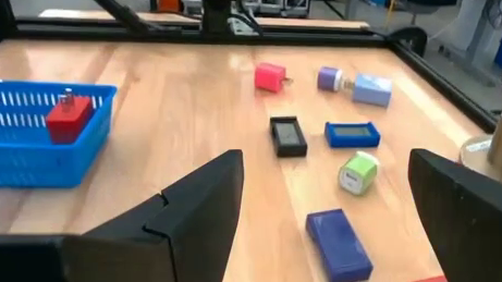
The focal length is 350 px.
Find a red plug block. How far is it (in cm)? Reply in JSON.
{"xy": [68, 118], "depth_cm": 32.1}
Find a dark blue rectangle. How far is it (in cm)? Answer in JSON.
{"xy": [346, 262], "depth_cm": 26.4}
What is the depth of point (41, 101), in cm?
37.9
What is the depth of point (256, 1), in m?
2.264
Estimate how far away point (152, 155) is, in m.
0.375
